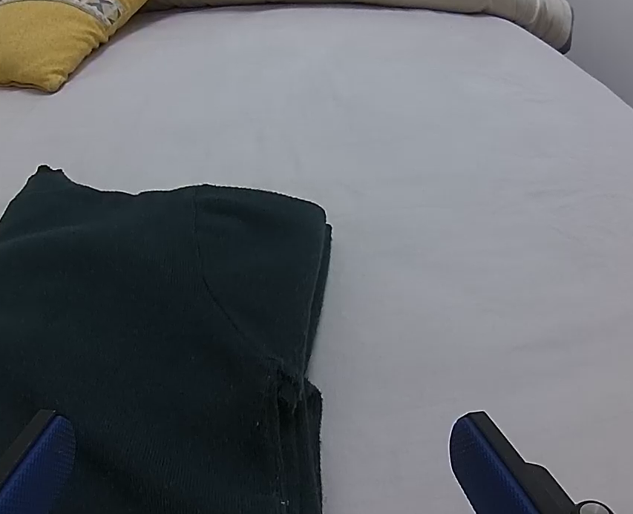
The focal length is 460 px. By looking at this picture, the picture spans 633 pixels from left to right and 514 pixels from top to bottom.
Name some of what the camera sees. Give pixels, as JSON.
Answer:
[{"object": "bed", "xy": [460, 196]}]

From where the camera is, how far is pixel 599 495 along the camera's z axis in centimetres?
16.5

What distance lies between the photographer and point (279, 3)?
90.5 centimetres

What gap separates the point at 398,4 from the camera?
2.855 feet

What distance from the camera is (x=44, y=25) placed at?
70.4 centimetres

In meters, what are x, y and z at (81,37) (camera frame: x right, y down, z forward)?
(-0.436, -0.435, 0.725)

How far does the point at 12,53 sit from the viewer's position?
68.3cm

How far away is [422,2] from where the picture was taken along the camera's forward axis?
85.9cm

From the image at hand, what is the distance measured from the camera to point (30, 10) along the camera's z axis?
0.71 m

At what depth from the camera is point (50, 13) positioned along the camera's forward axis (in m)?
0.71
